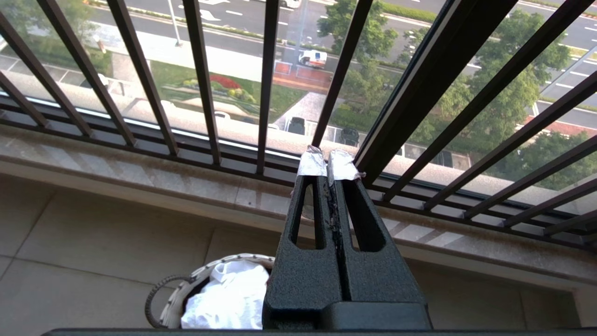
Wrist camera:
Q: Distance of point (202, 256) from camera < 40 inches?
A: yep
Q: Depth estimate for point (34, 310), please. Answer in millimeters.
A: 772 millimeters
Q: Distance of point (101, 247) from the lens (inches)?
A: 33 inches
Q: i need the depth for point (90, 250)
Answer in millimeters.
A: 842 millimeters
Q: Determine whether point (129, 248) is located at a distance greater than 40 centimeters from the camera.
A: yep
